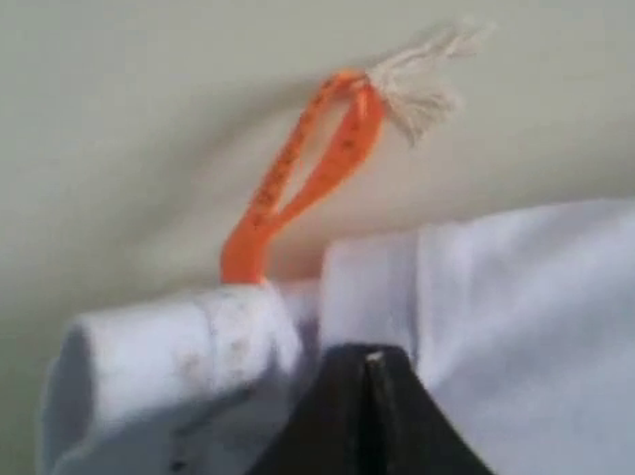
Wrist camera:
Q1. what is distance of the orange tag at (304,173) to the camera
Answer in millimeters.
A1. Approximately 145 mm

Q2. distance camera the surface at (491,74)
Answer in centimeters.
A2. Approximately 14.2 cm

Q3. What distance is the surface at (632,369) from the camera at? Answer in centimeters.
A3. Approximately 13.3 cm

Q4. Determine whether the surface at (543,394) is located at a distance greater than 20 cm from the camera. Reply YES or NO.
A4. NO

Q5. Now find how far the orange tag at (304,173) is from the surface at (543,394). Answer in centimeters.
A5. Approximately 6.7 cm

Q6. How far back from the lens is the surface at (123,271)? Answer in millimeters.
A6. Approximately 145 mm

